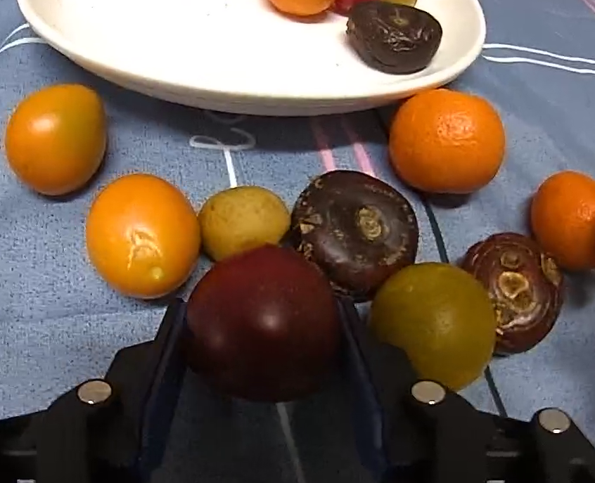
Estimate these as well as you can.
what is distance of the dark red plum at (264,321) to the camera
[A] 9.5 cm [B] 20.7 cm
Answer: [A]
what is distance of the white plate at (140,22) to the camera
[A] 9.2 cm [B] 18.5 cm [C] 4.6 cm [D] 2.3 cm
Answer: [B]
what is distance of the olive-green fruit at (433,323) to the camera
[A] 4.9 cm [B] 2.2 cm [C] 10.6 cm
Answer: [C]
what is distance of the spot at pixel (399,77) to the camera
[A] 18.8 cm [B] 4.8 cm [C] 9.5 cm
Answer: [A]
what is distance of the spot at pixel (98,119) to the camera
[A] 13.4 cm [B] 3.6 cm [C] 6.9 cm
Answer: [A]
